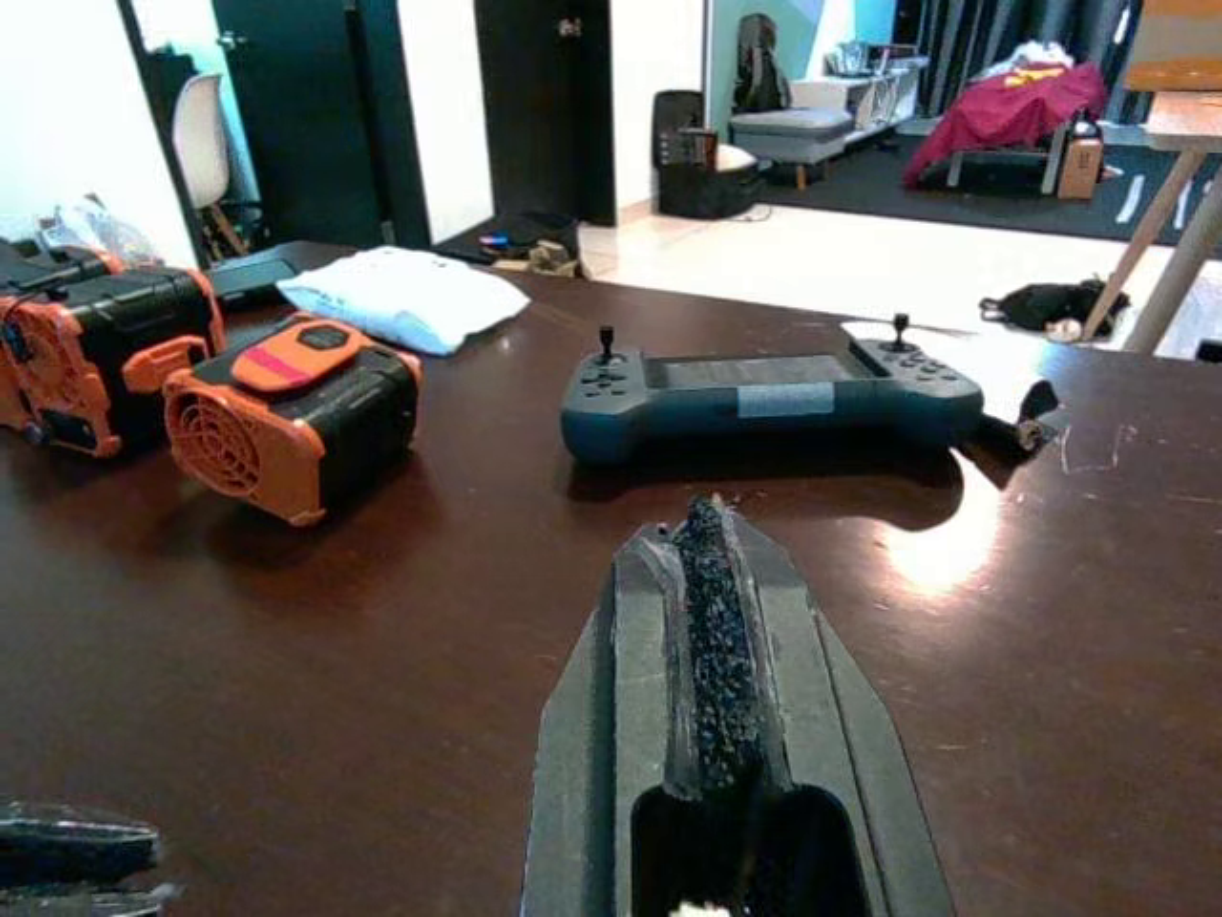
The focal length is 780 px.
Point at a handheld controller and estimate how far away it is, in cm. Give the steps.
Location: (625, 400)
Edges: (566, 397), (971, 381)
Apparent size = sqrt((971 - 566)**2 + (397 - 381)**2) = 405 px
Physical size ~ 20.3 cm
Depth = focal length * physical size / apparent size = 780 * 20.3 / 405 = 39.1 cm
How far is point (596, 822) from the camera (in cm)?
6.4
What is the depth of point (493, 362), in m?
0.54
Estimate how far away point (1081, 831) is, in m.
0.22
